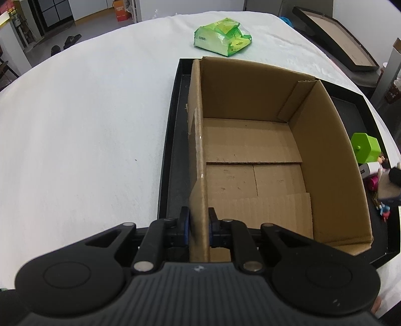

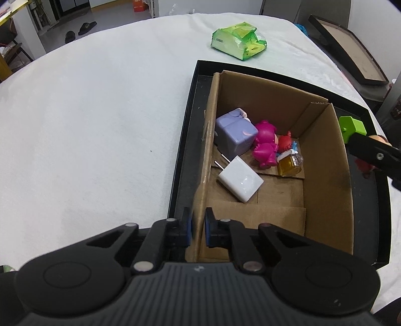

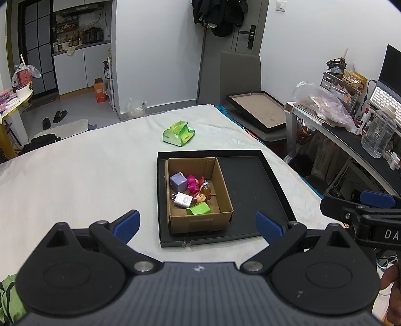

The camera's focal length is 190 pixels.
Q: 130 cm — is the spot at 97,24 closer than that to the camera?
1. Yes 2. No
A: 2
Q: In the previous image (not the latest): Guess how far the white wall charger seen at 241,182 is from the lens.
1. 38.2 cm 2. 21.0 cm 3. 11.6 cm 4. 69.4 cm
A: 2
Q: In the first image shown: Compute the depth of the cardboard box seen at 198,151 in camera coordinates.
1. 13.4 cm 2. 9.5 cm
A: 1
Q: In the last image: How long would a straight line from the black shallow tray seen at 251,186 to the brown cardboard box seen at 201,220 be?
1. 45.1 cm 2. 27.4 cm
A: 2
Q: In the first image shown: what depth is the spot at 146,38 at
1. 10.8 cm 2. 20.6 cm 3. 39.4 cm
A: 3
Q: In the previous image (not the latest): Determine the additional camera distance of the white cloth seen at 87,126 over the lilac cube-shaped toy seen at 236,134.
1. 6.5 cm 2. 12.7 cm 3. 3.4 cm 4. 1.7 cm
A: 1
